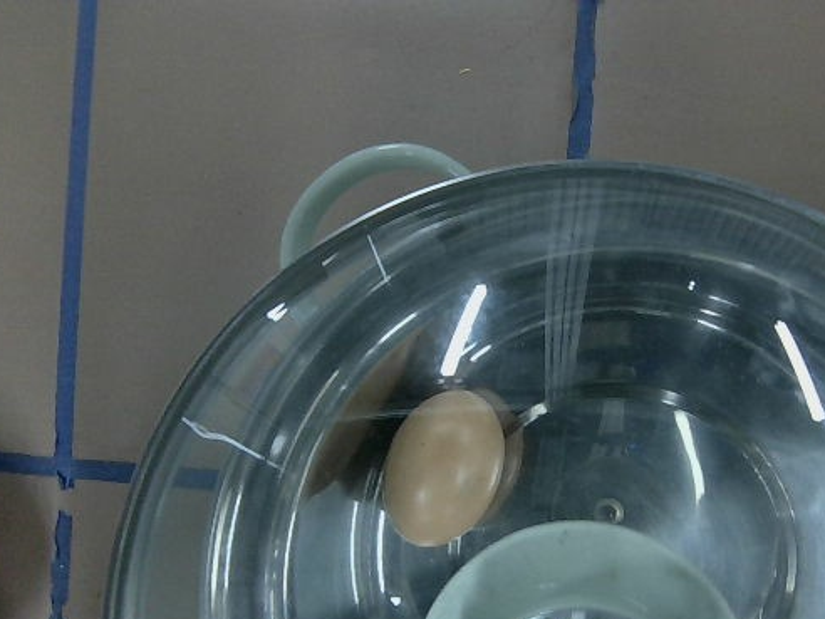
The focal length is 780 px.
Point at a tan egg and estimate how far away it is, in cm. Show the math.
Pixel: (448, 452)
Opposite edges: (444, 393), (444, 544)
Span in pixels = 544 - 393 = 151 px
True span ≈ 5.6 cm
Distance = focal length × true span / span in pixels = 780 × 5.6 / 151 = 28.9 cm
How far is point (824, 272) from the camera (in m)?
0.215
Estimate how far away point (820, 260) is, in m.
0.213
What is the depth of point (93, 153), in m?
0.379
